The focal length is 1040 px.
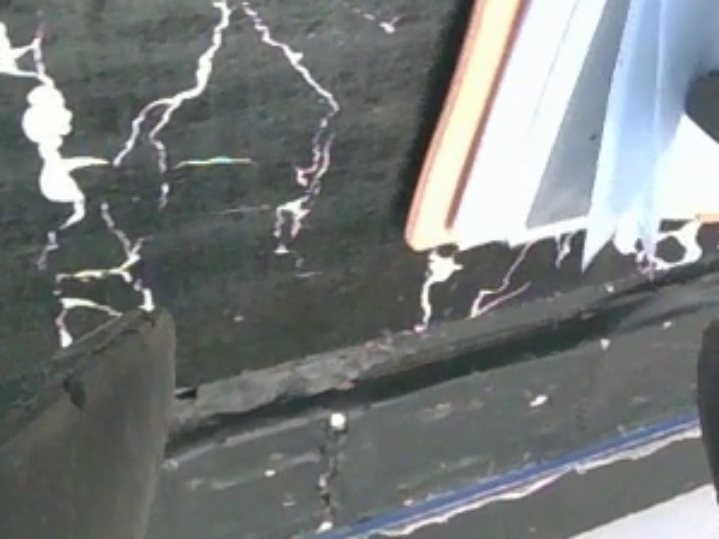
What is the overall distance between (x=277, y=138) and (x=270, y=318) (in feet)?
0.189

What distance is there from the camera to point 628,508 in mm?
434

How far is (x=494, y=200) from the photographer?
0.848 ft

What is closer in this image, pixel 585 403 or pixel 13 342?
pixel 13 342

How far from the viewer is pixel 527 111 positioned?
243 mm

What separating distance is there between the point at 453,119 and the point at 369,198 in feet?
0.101

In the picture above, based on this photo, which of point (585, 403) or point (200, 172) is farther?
point (585, 403)

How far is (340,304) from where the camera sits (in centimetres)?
28.0

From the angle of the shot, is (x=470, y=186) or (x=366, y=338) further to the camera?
(x=366, y=338)

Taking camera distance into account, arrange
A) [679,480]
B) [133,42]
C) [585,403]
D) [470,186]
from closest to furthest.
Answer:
[133,42] → [470,186] → [585,403] → [679,480]

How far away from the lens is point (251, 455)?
31.5 cm

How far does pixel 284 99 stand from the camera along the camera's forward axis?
0.228m

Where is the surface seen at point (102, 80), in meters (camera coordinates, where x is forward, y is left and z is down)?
(0.207, 0.050, -0.037)

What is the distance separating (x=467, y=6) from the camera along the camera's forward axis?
22.9 centimetres

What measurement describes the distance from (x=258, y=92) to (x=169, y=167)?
0.025m

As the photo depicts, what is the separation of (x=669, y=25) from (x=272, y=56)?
0.312ft

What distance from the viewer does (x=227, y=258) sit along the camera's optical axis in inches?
9.95

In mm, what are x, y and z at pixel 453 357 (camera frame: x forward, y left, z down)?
(322, -30, 27)

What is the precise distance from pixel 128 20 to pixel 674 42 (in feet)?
0.422

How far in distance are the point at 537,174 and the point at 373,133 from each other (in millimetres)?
44

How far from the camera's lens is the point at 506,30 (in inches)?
9.04

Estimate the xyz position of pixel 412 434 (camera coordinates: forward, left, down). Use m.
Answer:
(0.341, -0.018, 0.053)

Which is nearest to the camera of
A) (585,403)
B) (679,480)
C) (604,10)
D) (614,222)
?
(604,10)
